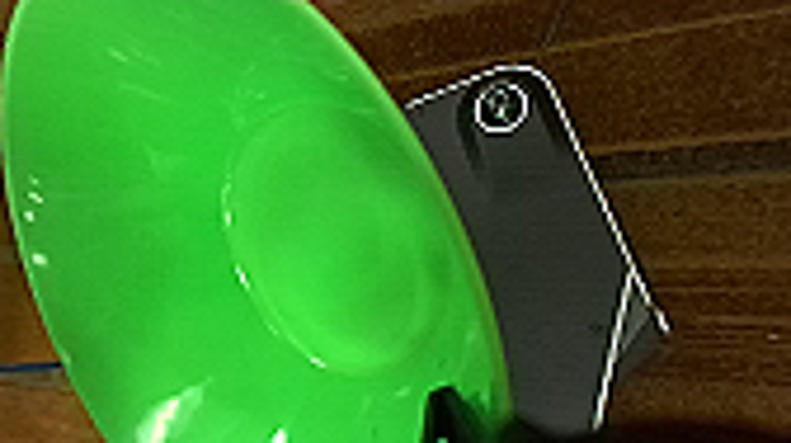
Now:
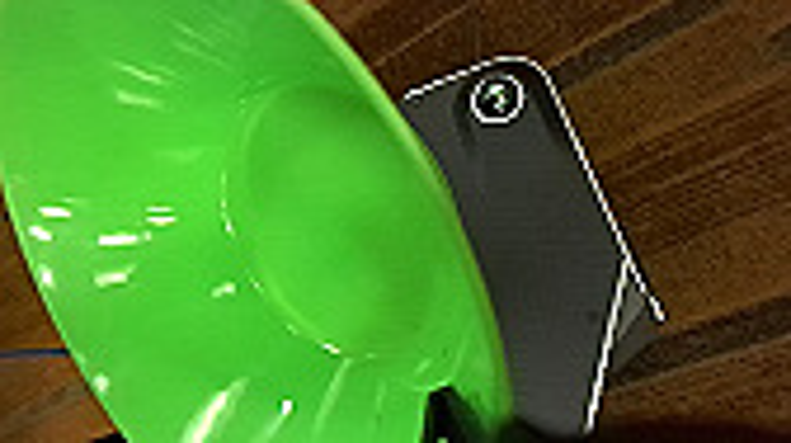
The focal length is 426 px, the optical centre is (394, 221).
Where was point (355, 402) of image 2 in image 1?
out of view
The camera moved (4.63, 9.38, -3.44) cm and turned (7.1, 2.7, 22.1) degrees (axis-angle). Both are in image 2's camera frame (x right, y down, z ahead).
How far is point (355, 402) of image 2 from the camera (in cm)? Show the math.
In image 1: out of view, so can't triangulate
Depth by eye ≈ 16.6 cm
